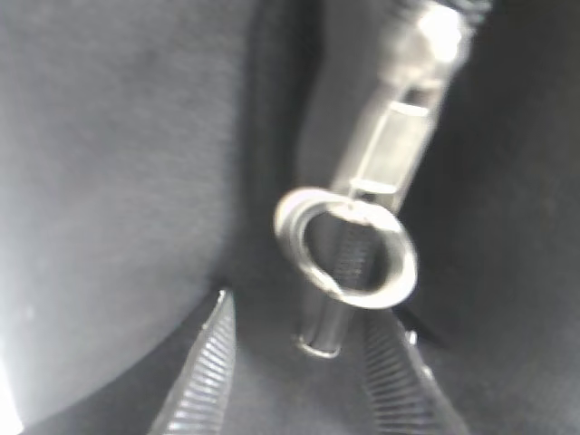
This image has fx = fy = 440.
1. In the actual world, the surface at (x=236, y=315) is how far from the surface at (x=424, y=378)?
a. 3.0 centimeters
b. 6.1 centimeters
b.
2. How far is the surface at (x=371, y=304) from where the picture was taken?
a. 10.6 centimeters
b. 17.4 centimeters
a.
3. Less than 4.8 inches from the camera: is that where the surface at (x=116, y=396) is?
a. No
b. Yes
b.
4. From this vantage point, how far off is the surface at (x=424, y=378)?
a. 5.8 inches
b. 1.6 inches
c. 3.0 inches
c.
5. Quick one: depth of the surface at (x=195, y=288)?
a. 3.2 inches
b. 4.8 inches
b.
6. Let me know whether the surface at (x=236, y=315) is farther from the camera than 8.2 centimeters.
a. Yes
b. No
a.
